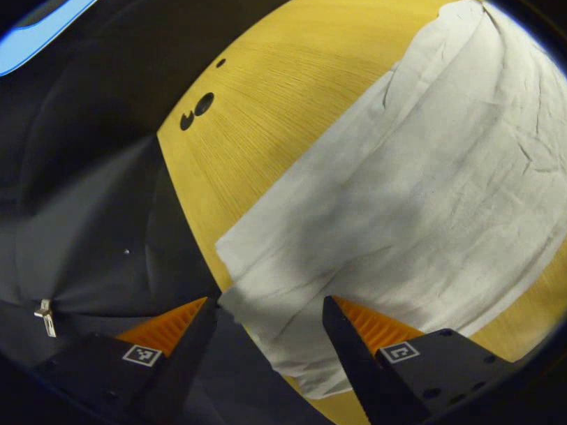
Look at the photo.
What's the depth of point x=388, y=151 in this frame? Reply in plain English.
It's about 15.3 cm away.
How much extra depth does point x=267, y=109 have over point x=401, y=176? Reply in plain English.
Roughly 9.7 cm farther from the camera.
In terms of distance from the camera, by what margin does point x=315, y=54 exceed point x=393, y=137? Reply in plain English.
Around 6.4 cm, I think.
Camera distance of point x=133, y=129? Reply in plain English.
Around 39.8 cm.
